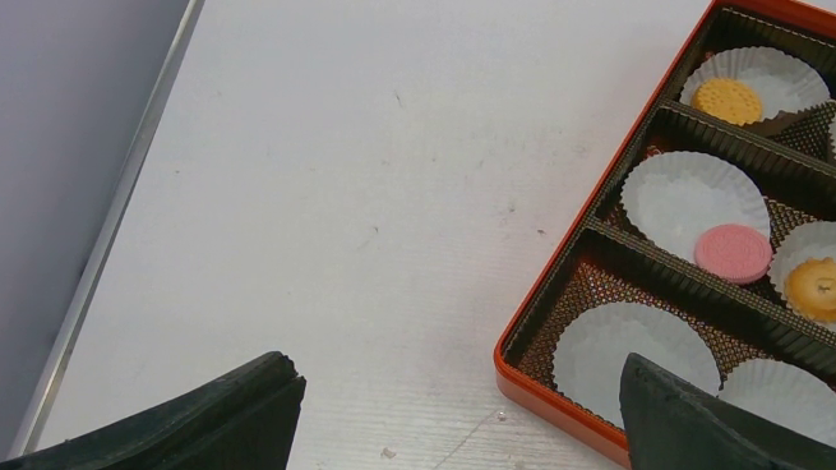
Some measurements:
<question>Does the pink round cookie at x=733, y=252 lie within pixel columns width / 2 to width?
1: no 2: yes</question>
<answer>2: yes</answer>
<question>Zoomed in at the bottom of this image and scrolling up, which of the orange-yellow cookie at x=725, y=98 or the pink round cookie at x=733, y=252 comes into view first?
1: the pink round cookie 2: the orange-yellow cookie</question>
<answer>1: the pink round cookie</answer>
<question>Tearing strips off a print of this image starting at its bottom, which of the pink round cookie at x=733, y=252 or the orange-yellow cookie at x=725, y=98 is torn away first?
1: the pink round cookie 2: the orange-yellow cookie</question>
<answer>1: the pink round cookie</answer>
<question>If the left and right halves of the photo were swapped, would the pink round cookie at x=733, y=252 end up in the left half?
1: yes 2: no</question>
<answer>1: yes</answer>
